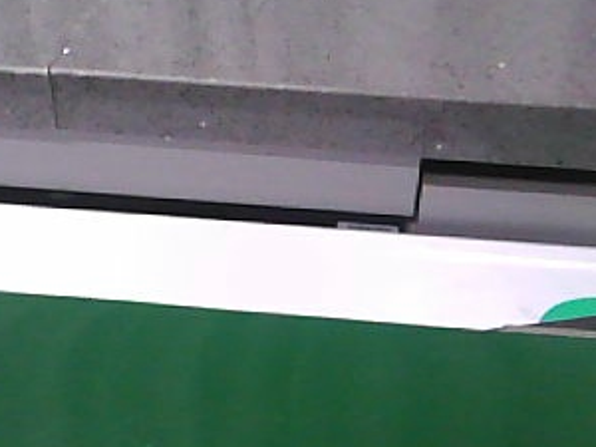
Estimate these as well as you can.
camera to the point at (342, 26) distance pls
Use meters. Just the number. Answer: 0.639
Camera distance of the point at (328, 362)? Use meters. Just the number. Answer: 0.399
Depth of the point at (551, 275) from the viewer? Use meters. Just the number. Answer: 0.581
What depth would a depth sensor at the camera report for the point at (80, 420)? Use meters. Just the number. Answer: 0.367
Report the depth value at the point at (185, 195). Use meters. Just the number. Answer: 0.617
